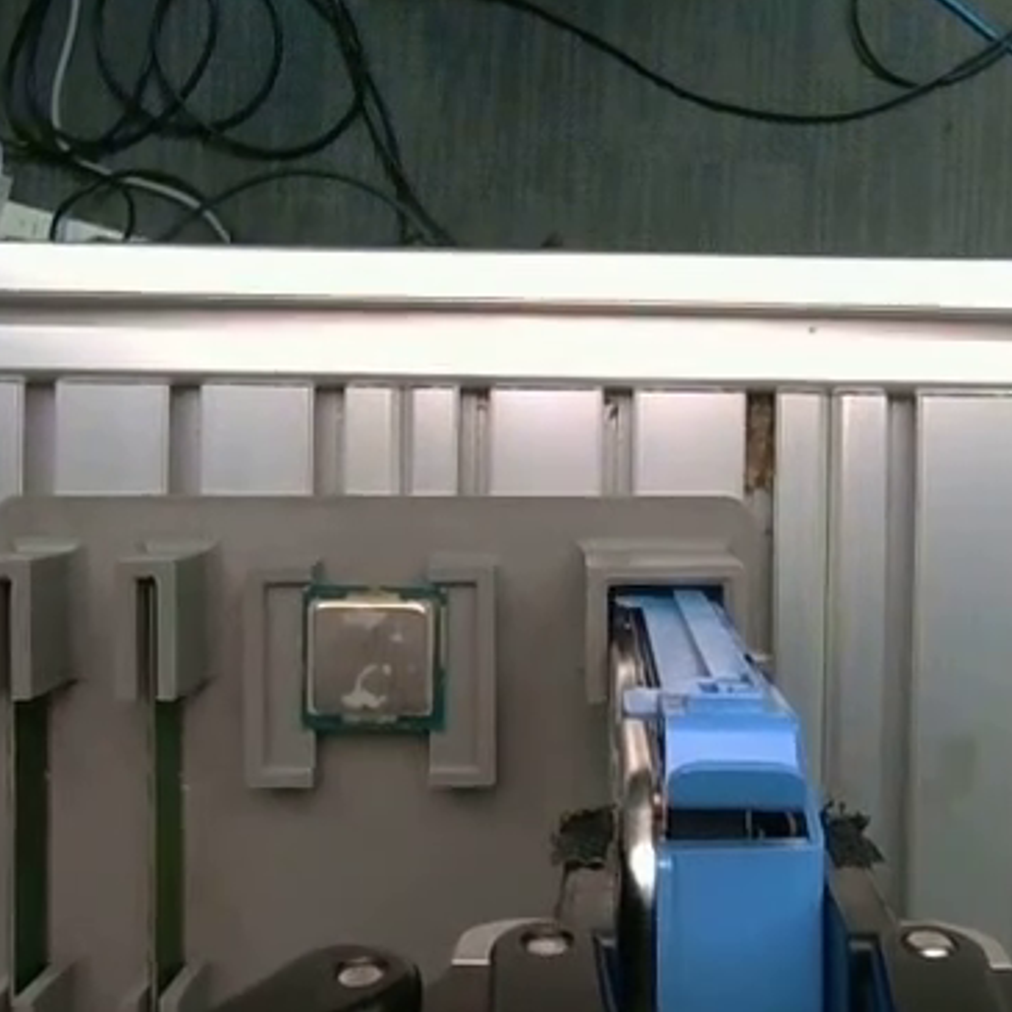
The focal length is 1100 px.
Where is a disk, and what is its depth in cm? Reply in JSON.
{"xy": [727, 835], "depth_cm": 13.6}
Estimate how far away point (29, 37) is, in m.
1.117
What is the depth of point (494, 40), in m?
1.124
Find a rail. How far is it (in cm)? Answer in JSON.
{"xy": [630, 281], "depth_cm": 30.3}
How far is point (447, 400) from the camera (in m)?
0.302
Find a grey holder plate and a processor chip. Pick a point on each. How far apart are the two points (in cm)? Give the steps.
Grey holder plate: at (298, 930), depth ≈ 29.3 cm
Processor chip: at (372, 661), depth ≈ 28.1 cm
Difference across the image ≈ 7.8 cm
Depth difference = 29.3 - 28.1 = 1.2 cm
Total distance = √(difference across the image² + depth difference²) = √(7.8² + 1.2²) = 7.9 cm
